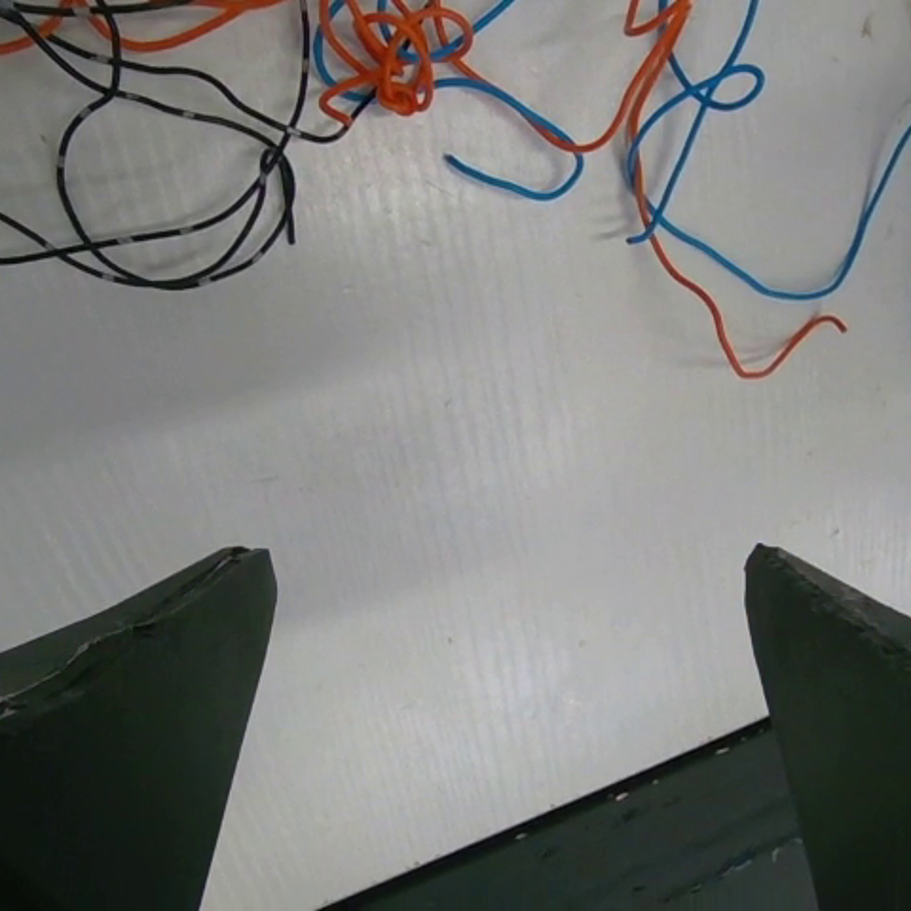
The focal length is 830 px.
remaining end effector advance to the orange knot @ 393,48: 4 inches
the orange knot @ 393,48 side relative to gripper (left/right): left
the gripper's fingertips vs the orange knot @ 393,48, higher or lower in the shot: lower
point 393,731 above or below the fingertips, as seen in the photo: below
